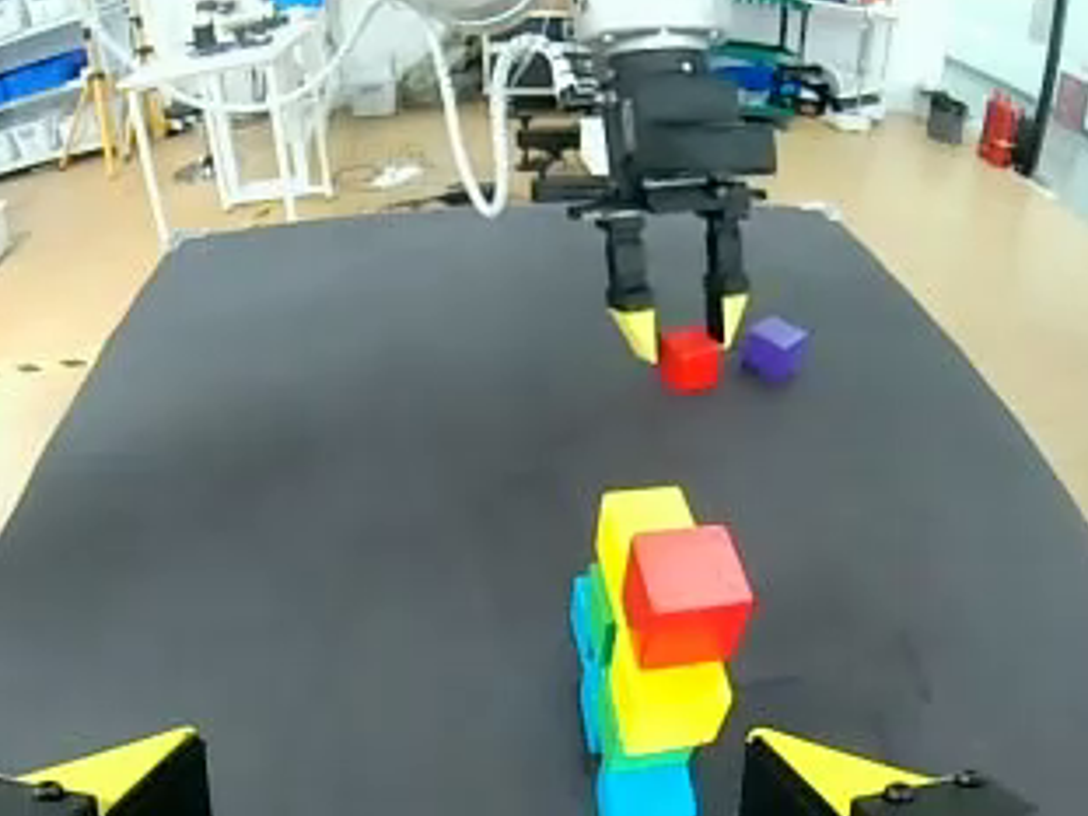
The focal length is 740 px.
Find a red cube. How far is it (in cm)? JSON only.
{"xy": [683, 593], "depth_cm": 19.9}
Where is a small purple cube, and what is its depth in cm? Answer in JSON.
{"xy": [771, 341], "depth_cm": 46.0}
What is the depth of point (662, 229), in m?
0.649
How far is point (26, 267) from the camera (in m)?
2.557
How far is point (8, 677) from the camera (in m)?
0.306
